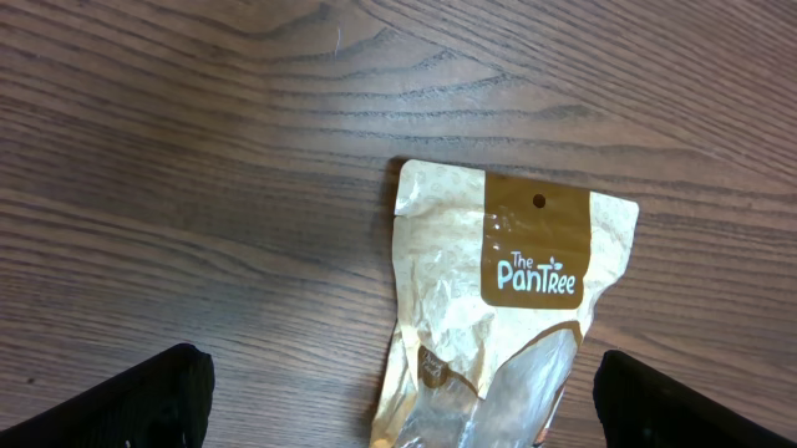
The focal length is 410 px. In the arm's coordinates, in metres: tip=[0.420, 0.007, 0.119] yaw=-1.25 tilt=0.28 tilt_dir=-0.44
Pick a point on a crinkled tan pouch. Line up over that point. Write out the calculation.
Crinkled tan pouch: at (513, 244)
Going straight down, the gripper lands at: (351, 229)
Gap right in the image ~ 0.078 m
Gap up in the image ~ -0.003 m
Image right, in the arm's axes = (cos(yaw), sin(yaw)) = (cos(-1.25), sin(-1.25)) = (0.315, -0.949)
Image up, in the arm's axes = (-sin(yaw), cos(yaw)) = (0.949, 0.315)
Move = gap right * image right + gap up * image up = 0.078 * (0.315, -0.949) + (-0.003) * (0.949, 0.315) = (0.022, -0.075) m
Target = tip + move = (0.420, 0.007) + (0.022, -0.075) = (0.442, -0.068) m
Length of the move = sqrt(0.022**2 + (-0.075)**2) = 0.078 m
Lined up before the move (within 0.02 m)? 0.078 >= 0.02, so no
